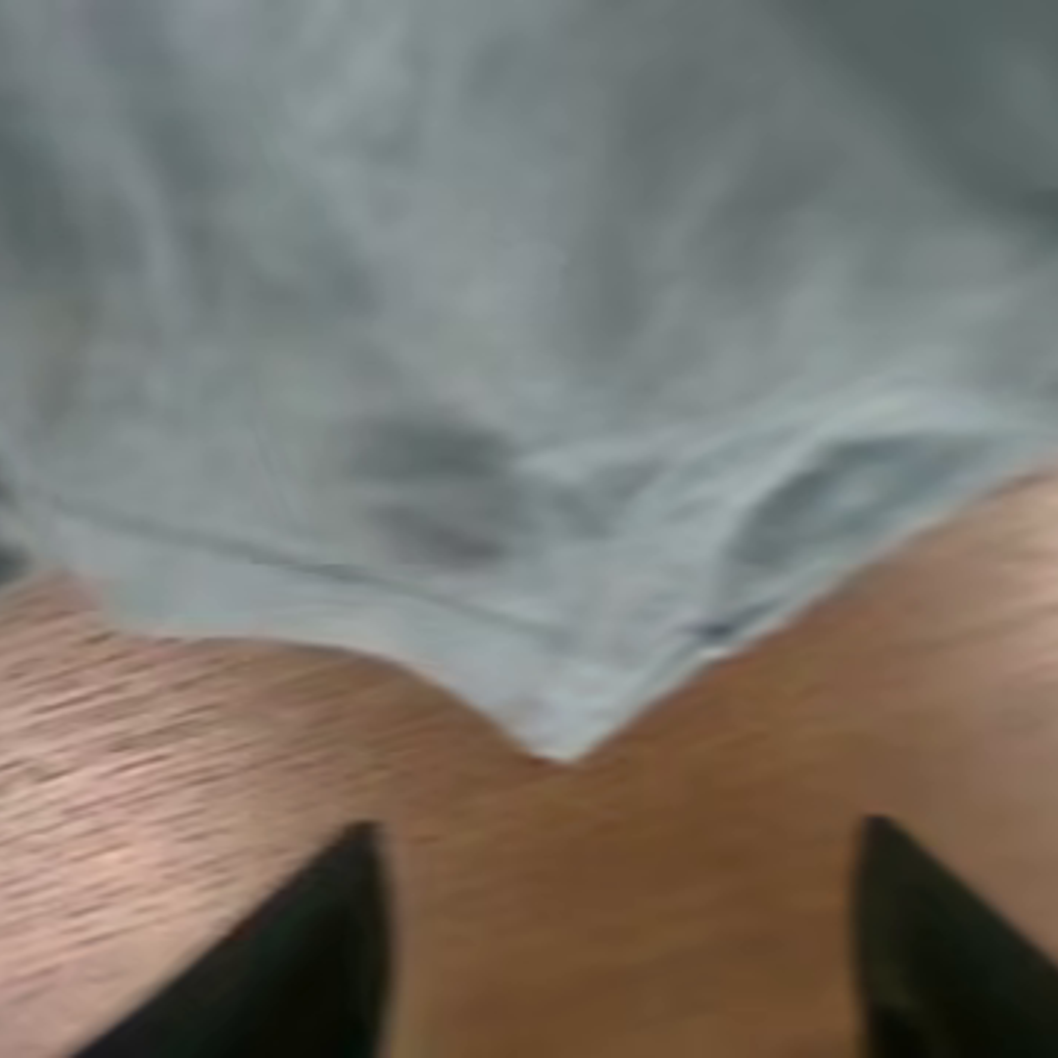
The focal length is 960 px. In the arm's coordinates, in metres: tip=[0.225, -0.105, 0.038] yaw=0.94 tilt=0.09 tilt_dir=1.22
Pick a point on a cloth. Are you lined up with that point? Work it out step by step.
Cloth: pixel (480, 324)
Where the gripper would land: (597, 618)
Error right in the image: about -0.015 m
Error up in the image: about 0.044 m
Image right, in the arm's axes = (cos(yaw), sin(yaw)) = (cos(0.94), sin(0.94)) = (0.590, 0.808)
Image up, in the arm's axes = (-sin(yaw), cos(yaw)) = (-0.808, 0.590)
Move = error right * image right + error up * image up = -0.015 * (0.590, 0.808) + 0.044 * (-0.808, 0.590) = (-0.044, 0.014) m
New position = tip + move = (0.225, -0.105) + (-0.044, 0.014) = (0.181, -0.091) m
Length of the move = sqrt((-0.044)^2 + 0.014^2) = 0.046 m
Lined up (within 0.02 m)? 0.046 >= 0.02, so no
